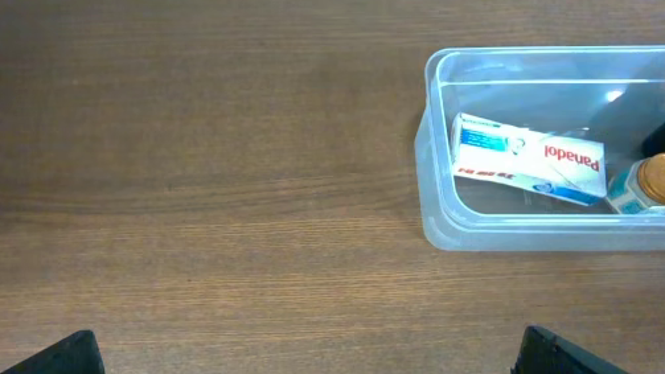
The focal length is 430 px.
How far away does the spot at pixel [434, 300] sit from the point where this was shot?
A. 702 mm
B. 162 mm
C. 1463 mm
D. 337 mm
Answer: D
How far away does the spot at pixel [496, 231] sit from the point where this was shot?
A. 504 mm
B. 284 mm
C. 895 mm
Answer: B
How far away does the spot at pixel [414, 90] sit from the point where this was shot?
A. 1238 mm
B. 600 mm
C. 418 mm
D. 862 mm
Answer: C
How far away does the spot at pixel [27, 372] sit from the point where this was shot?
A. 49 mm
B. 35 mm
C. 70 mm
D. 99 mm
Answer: C
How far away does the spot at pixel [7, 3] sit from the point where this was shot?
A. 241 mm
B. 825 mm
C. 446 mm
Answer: C
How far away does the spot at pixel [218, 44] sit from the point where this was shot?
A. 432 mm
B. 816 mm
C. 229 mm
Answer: A
